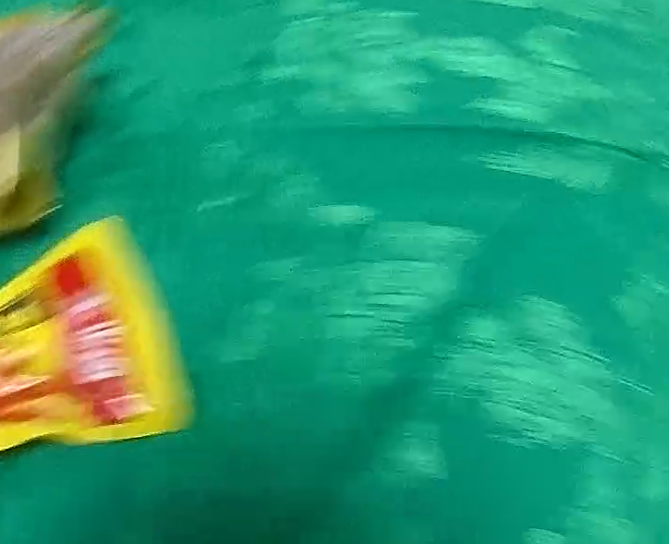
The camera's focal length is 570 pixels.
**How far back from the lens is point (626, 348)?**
157 mm

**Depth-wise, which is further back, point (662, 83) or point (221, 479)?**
point (662, 83)

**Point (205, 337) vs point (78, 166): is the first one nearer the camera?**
yep

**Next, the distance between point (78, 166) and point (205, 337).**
113 mm

